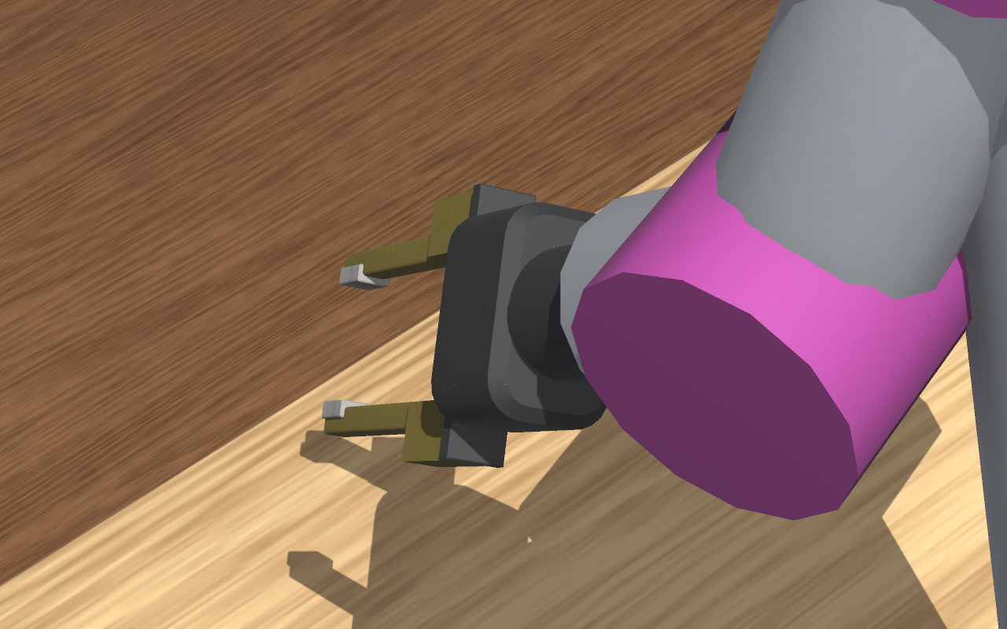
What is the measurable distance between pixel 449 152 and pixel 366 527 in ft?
3.525

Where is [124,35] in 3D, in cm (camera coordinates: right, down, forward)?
(-36.9, -27.2, 220.1)

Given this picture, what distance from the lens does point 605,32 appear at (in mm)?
2171

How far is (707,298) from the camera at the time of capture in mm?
515

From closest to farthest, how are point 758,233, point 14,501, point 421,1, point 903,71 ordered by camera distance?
point 903,71
point 758,233
point 14,501
point 421,1

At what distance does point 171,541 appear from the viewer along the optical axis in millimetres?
1038

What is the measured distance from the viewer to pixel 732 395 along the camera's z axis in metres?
0.536

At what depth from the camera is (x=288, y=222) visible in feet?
6.688

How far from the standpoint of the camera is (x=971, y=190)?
0.507 meters

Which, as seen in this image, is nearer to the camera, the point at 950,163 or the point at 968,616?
the point at 950,163

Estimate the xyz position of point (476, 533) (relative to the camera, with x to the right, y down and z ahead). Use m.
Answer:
(-0.012, 0.100, 1.032)

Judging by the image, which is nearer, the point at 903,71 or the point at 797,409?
the point at 903,71

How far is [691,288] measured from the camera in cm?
51.6

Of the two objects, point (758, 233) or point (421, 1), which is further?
point (421, 1)

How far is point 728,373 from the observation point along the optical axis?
531 millimetres

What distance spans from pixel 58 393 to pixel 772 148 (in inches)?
58.64

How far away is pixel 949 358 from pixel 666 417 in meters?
0.549

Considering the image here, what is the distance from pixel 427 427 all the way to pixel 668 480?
33.6 centimetres

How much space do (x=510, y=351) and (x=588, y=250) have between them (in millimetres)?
68

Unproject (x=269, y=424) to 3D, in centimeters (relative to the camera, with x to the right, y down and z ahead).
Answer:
(-11.2, 5.2, 107.7)

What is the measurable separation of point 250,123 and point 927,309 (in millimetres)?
1629

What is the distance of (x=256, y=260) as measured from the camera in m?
2.012

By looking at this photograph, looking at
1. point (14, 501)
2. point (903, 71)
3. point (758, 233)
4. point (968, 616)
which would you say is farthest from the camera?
point (14, 501)
